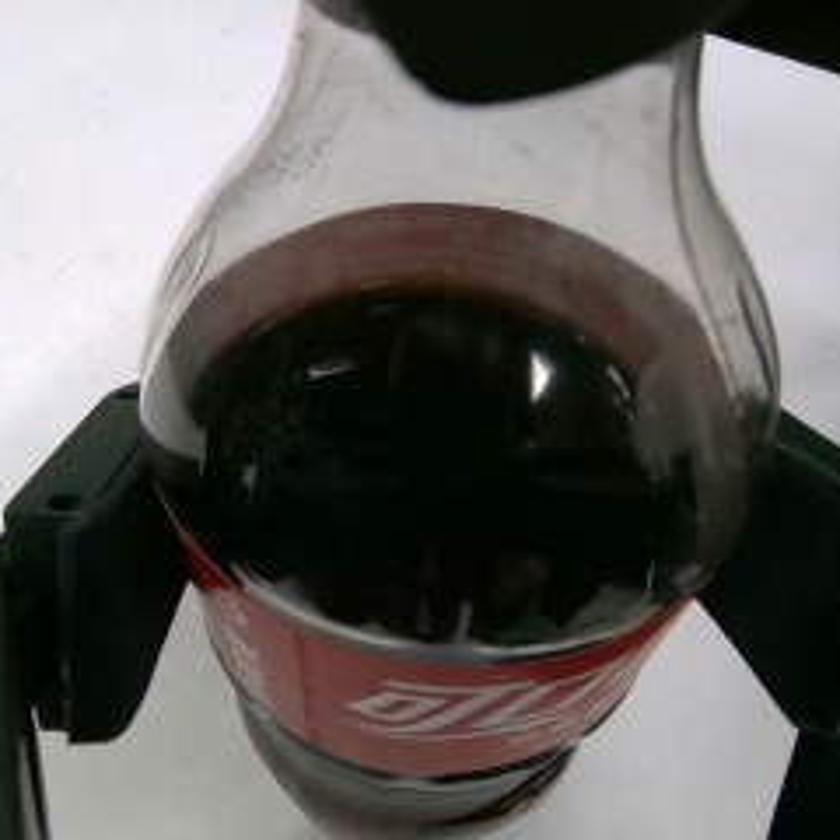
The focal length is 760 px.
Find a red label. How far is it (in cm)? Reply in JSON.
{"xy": [414, 715], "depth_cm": 7.9}
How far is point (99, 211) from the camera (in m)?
0.293
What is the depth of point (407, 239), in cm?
6.5
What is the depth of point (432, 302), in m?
0.065
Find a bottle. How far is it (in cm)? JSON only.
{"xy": [460, 358], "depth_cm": 6.5}
